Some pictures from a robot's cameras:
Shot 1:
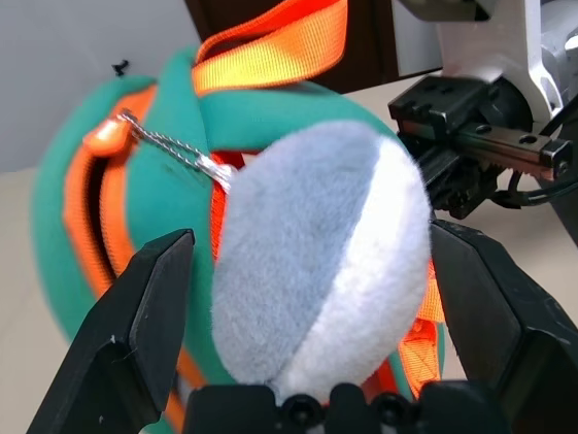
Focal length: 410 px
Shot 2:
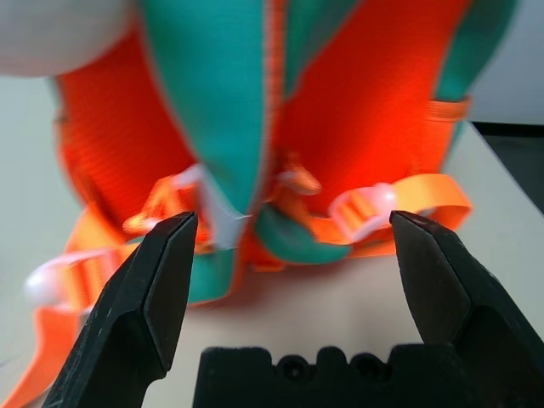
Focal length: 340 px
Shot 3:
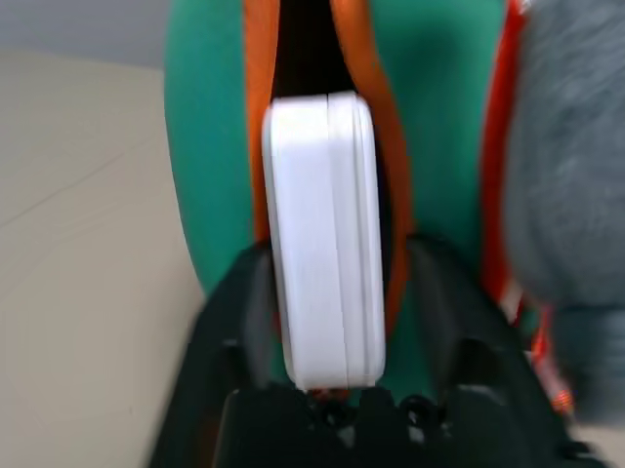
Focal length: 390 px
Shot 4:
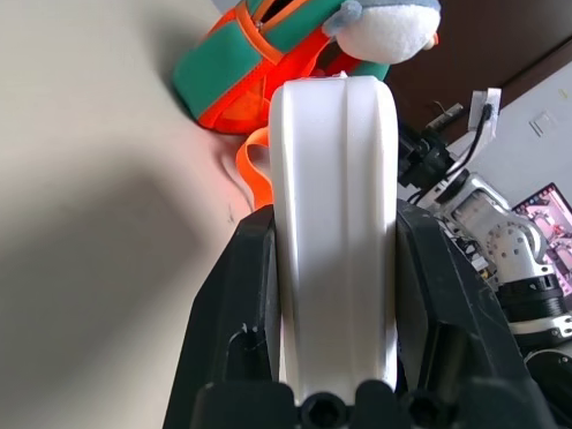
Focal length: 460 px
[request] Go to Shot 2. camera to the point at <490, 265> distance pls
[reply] 28.4 cm.
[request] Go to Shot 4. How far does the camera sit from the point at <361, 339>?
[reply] 11.0 cm.
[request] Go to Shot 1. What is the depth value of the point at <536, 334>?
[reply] 7.2 cm.
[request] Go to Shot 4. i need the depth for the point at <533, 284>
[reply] 52.2 cm.
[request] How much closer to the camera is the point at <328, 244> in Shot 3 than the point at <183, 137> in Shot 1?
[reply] 6.1 cm.
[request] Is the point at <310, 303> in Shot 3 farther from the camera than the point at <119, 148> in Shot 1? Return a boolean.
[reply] False
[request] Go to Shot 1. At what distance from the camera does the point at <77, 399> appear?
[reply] 6.6 cm.
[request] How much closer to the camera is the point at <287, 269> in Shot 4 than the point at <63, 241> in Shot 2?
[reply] 15.9 cm.
